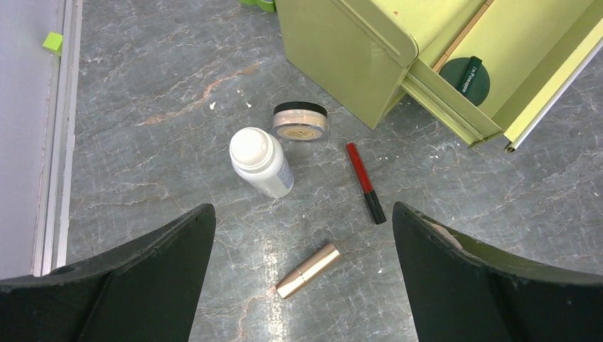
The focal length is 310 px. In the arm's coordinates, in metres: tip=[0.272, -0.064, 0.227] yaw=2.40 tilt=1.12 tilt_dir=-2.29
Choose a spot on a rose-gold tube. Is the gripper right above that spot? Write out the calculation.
Rose-gold tube: at (325, 256)
Where the gripper would land: (313, 232)
Gap right in the picture ≈ 0.014 m
Gap up in the picture ≈ -0.027 m
Picture right, in the arm's axes = (cos(yaw), sin(yaw)) = (cos(2.40), sin(2.40)) = (-0.737, 0.675)
Picture up, in the arm's axes = (-sin(yaw), cos(yaw)) = (-0.675, -0.737)
Move = gap right · picture right + gap up · picture up = 0.014 · (-0.737, 0.675) + (-0.027) · (-0.675, -0.737) = (0.008, 0.029) m
New position = tip + move = (0.272, -0.064) + (0.008, 0.029) = (0.280, -0.035) m
Distance to move = √(0.008² + 0.029²) = 0.030 m
Lined up (within 0.02 m)? 0.030 ≥ 0.02, so no
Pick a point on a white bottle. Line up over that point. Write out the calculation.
White bottle: at (260, 164)
Where the gripper would land: (313, 232)
Gap right in the picture ≈ -0.036 m
Gap up in the picture ≈ 0.044 m
Picture right, in the arm's axes = (cos(yaw), sin(yaw)) = (cos(2.40), sin(2.40)) = (-0.737, 0.675)
Picture up, in the arm's axes = (-sin(yaw), cos(yaw)) = (-0.675, -0.737)
Move = gap right · picture right + gap up · picture up = -0.036 · (-0.737, 0.675) + 0.044 · (-0.675, -0.737) = (-0.003, -0.057) m
New position = tip + move = (0.272, -0.064) + (-0.003, -0.057) = (0.269, -0.121) m
Distance to move = √((-0.003)² + (-0.057)²) = 0.057 m
Lined up already (within 0.02 m)? 0.057 ≥ 0.02, so no
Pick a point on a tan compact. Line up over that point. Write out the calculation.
Tan compact: at (300, 117)
Where the gripper would land: (313, 232)
Gap right in the picture ≈ -0.010 m
Gap up in the picture ≈ 0.117 m
Picture right, in the arm's axes = (cos(yaw), sin(yaw)) = (cos(2.40), sin(2.40)) = (-0.737, 0.675)
Picture up, in the arm's axes = (-sin(yaw), cos(yaw)) = (-0.675, -0.737)
Move = gap right · picture right + gap up · picture up = -0.010 · (-0.737, 0.675) + 0.117 · (-0.675, -0.737) = (-0.072, -0.093) m
New position = tip + move = (0.272, -0.064) + (-0.072, -0.093) = (0.200, -0.157) m
Distance to move = √((-0.072)² + (-0.093)²) = 0.118 m
Lined up already (within 0.02 m)? 0.118 ≥ 0.02, so no
